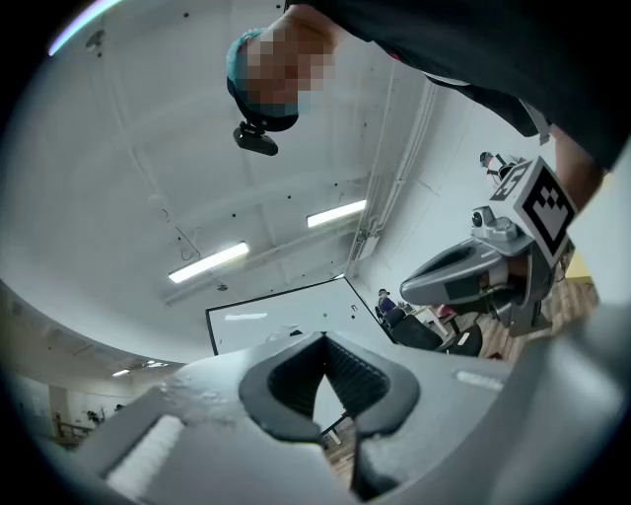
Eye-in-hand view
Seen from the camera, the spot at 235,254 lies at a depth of 194.0 centimetres.
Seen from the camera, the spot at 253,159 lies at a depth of 193.6 centimetres.
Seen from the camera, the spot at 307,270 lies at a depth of 457.3 centimetres.
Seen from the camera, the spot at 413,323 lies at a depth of 149.2 centimetres.
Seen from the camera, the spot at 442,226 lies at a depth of 255.1 centimetres.
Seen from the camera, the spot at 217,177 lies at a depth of 181.1 centimetres.
